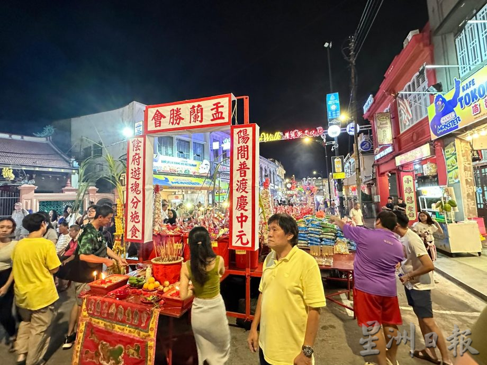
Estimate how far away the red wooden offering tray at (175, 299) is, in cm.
285.4
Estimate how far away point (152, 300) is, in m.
2.914
